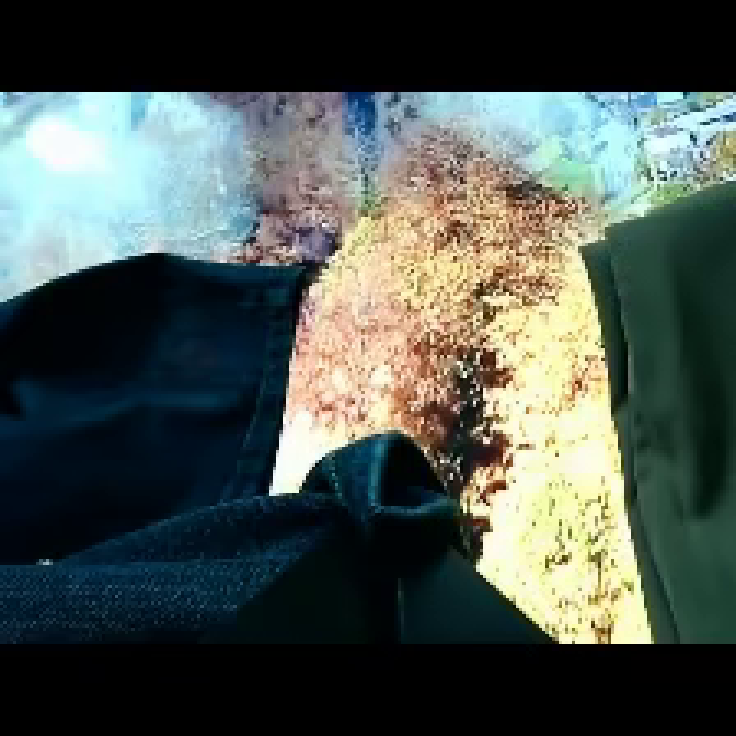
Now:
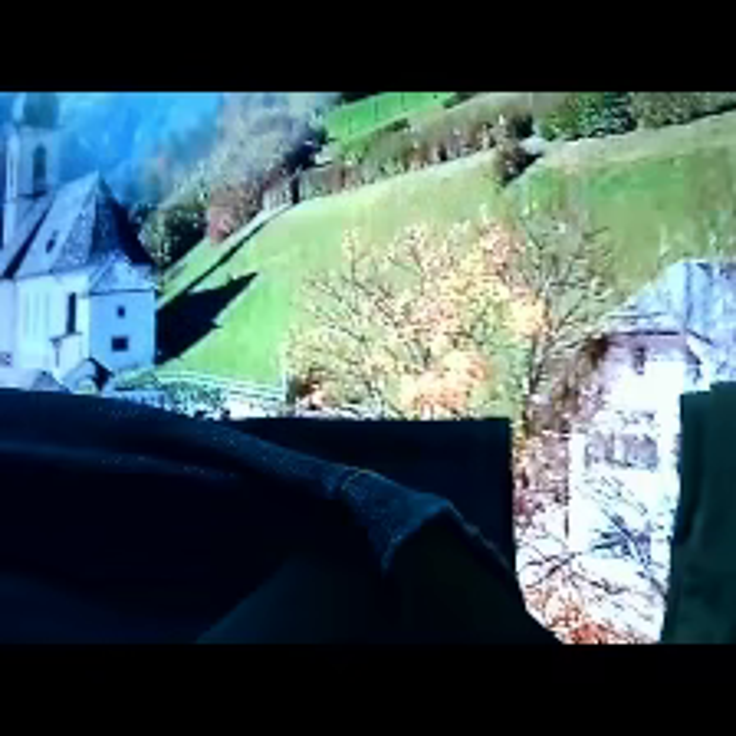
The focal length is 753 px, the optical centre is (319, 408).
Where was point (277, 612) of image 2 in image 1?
on the gripper
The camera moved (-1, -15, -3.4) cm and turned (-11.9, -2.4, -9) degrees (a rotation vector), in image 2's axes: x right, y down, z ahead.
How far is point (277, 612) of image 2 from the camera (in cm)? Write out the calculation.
Match in image 1: it moves with the camera, so can't triangulate
Depth: about 11.1 cm
